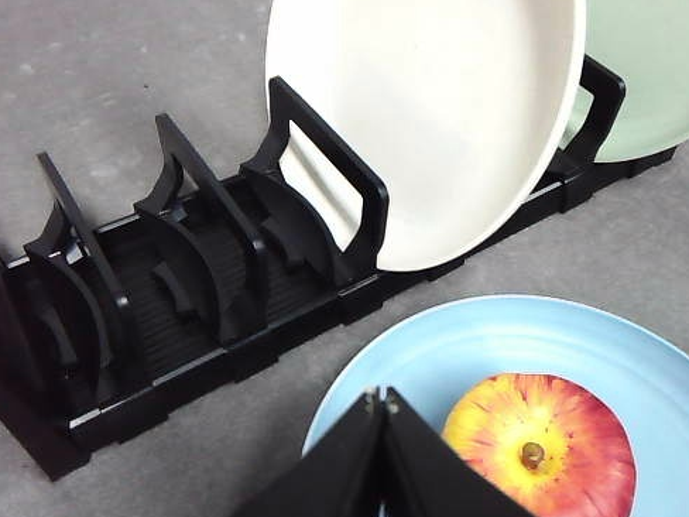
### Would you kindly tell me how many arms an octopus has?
An octopus has eight arms.

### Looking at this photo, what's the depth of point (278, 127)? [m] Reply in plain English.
Looks like 0.370 metres.

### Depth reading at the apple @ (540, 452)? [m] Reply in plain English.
I'd estimate 0.205 metres.

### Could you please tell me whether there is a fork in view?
No, there isn't one.

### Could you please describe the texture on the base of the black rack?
The base of the rack has fine parallel ridges.

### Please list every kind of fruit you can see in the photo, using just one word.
Apple

